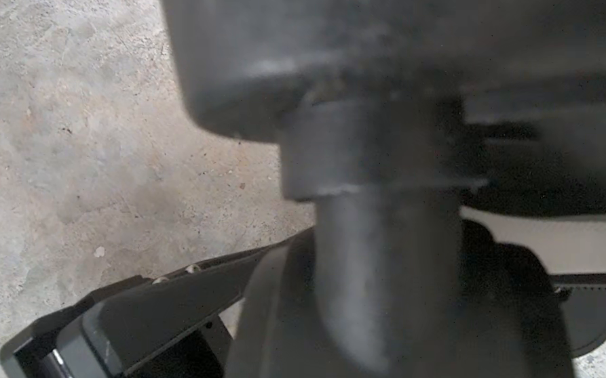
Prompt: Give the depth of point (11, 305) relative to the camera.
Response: 39.2 cm.

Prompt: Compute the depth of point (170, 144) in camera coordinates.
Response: 32.4 cm.

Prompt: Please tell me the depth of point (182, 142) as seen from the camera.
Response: 32.0 cm.

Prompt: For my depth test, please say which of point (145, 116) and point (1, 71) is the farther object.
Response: Point (1, 71).

